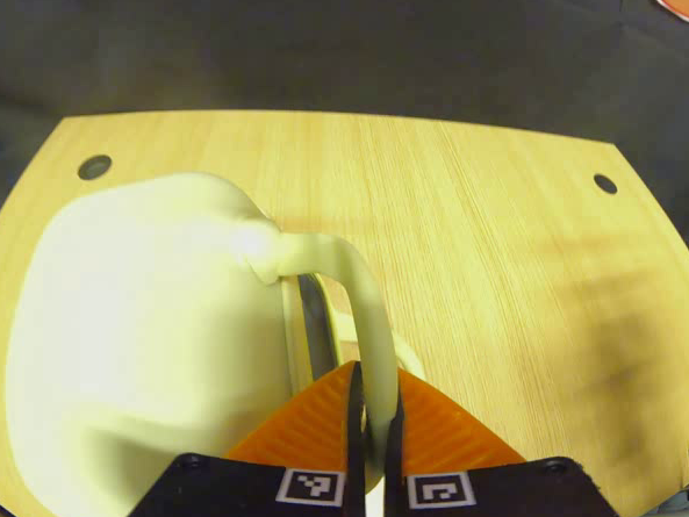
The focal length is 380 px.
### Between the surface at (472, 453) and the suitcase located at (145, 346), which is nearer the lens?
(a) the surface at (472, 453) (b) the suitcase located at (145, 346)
a

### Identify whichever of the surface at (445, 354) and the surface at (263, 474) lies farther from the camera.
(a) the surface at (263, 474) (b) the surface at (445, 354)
b

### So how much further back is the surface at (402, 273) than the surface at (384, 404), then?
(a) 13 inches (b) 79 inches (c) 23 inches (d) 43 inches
a

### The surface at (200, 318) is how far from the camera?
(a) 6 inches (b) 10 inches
a

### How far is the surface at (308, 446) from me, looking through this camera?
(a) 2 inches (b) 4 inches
b

